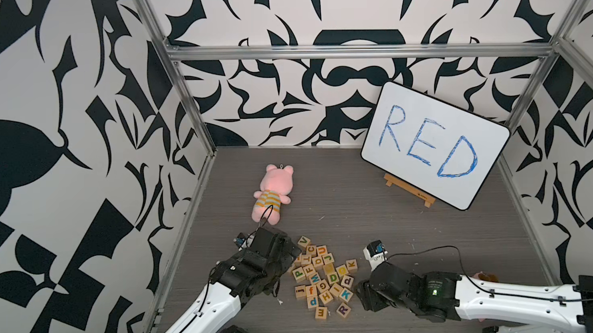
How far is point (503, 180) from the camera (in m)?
1.144
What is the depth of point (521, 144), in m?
1.123
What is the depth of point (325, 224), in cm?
101.3
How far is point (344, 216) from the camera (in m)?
1.023
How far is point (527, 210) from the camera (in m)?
1.104
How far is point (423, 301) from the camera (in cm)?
56.1
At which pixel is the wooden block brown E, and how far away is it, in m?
(321, 312), 0.809 m
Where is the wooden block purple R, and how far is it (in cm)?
(343, 309), 81.1 cm
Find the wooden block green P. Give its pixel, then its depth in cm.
(299, 274), 87.4 cm
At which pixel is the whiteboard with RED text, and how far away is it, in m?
(448, 152), 0.958 m
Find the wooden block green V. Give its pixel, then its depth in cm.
(303, 241), 93.7 cm
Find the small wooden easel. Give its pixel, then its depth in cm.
(429, 199), 101.9 cm
